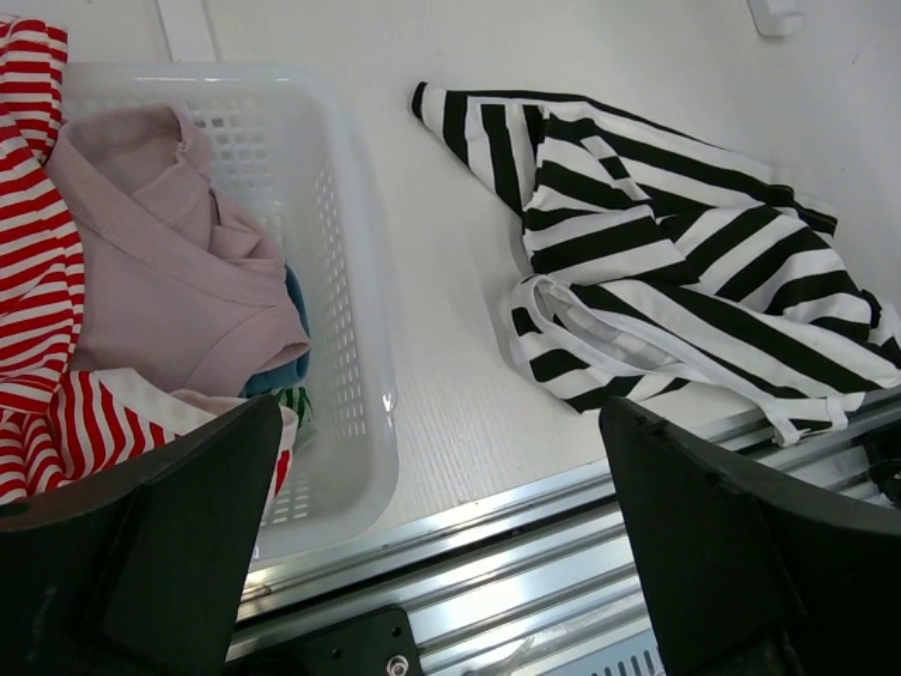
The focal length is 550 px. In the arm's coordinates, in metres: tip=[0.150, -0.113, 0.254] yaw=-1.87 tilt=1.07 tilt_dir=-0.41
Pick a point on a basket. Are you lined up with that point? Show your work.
Basket: at (351, 352)
Spot straight below the gripper: (391, 430)
Offset right in the picture ≈ -0.022 m
Offset up in the picture ≈ 0.042 m
Picture right, in the arm's axes = (cos(yaw), sin(yaw)) = (cos(-1.87), sin(-1.87)) = (-0.295, -0.956)
Picture up, in the arm's axes = (-sin(yaw), cos(yaw)) = (0.956, -0.295)
Move = offset right × picture right + offset up × picture up = -0.022 × (-0.295, -0.956) + 0.042 × (0.956, -0.295) = (0.047, 0.009) m
Target = tip + move = (0.150, -0.113) + (0.047, 0.009) = (0.197, -0.104) m
Distance to move = √(0.047² + 0.009²) = 0.048 m
Lined up (within 0.02 m)? 0.048 ≥ 0.02, so no
